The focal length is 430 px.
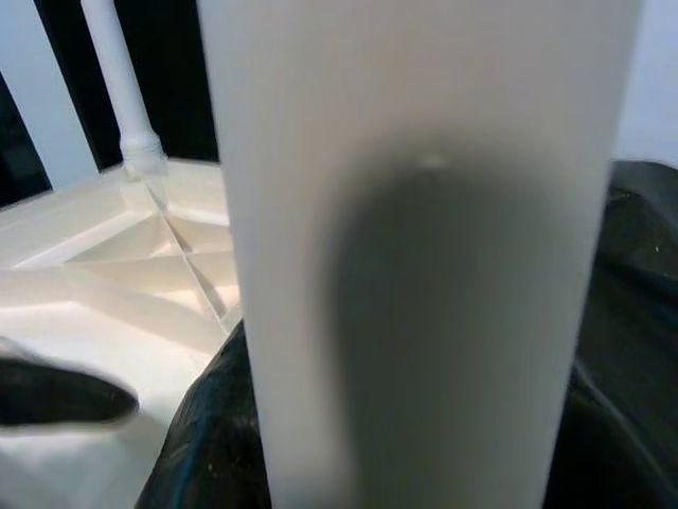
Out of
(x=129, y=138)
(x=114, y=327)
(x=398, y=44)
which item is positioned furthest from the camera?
(x=129, y=138)

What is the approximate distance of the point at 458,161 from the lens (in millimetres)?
45

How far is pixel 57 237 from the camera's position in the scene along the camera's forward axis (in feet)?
1.423

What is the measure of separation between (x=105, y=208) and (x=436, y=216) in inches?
20.29

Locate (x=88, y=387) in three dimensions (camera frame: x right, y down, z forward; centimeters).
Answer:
(-9.1, 5.0, 15.5)

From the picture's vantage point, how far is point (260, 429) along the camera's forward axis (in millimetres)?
59

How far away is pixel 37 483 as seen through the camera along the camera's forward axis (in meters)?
0.212

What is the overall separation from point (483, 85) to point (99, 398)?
0.169 m

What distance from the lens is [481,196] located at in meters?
0.046

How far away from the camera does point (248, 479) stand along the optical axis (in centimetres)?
5.8

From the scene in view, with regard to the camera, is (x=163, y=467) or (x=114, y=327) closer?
(x=163, y=467)

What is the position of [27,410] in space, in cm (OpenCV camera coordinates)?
(-10.4, 5.4, 14.2)

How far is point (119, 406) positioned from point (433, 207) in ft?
0.540

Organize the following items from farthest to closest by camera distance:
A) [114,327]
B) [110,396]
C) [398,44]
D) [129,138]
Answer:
[129,138]
[114,327]
[110,396]
[398,44]

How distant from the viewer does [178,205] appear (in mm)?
494

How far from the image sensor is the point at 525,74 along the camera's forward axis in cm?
4.3

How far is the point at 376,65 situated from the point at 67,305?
1.234ft

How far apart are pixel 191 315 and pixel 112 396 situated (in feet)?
0.530

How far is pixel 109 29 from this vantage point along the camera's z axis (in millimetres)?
447

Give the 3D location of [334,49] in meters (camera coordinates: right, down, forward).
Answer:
(0.000, -0.019, 0.041)

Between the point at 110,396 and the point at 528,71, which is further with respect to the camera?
the point at 110,396

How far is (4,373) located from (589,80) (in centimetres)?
17.5
